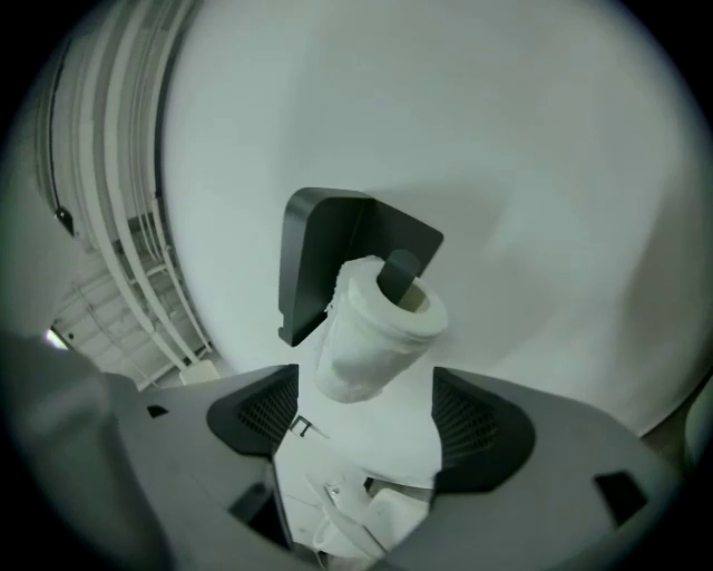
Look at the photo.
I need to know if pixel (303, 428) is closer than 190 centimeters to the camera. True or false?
True
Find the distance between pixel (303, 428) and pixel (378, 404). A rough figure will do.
87 centimeters
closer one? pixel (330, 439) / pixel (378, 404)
Pixel (378, 404)
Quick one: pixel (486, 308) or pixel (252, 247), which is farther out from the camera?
Pixel (252, 247)
